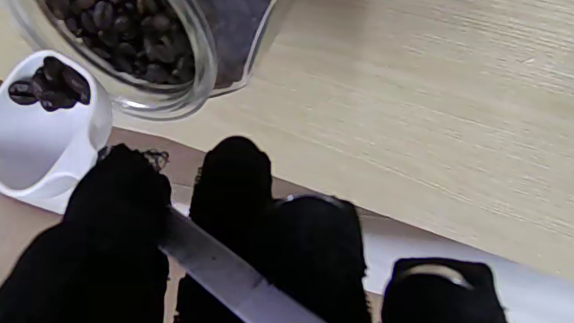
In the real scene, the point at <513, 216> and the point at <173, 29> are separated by 32.9 cm, point to point.
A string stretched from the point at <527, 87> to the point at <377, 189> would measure 15.9 cm.
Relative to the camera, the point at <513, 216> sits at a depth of 39.9 cm.
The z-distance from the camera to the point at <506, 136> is 33.8 cm.
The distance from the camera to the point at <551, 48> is 27.9 cm.
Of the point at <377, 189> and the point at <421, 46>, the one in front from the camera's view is the point at <421, 46>.
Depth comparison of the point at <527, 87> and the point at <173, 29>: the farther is the point at <527, 87>.
